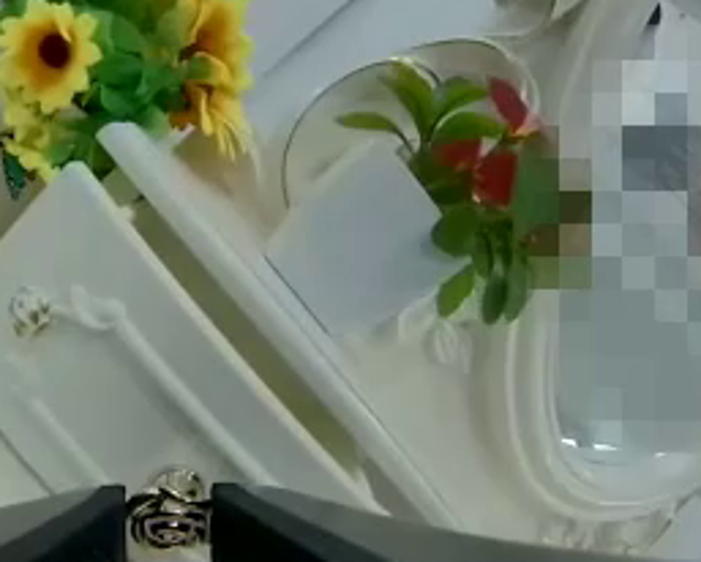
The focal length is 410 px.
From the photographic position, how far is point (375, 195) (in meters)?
0.170

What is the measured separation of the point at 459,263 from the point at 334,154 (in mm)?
100

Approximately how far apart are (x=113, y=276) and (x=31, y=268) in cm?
3.0

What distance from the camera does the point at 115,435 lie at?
4.22 inches

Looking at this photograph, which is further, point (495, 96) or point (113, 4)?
point (495, 96)

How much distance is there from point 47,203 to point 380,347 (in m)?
0.236

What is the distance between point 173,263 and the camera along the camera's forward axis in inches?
4.86

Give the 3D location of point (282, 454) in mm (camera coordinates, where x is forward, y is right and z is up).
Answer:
(126, -19, -55)

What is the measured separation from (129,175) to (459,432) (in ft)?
1.023

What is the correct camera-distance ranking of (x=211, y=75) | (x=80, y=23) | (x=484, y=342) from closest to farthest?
1. (x=80, y=23)
2. (x=211, y=75)
3. (x=484, y=342)

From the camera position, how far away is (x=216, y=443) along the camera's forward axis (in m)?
0.115

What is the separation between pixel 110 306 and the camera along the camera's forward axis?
97 millimetres

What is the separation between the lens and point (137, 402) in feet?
0.347

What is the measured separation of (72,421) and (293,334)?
3.05 inches

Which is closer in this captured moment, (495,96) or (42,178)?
(42,178)

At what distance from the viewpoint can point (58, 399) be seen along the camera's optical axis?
0.096 m

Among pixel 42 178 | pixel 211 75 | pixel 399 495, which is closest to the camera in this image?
pixel 42 178

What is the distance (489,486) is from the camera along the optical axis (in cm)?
36.1

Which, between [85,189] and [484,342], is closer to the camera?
[85,189]

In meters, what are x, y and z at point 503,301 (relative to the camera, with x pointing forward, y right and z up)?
(0.190, 0.066, -0.008)

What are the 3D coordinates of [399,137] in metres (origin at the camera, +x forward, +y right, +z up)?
(0.220, 0.028, 0.073)

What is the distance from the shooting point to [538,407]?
33.4 centimetres
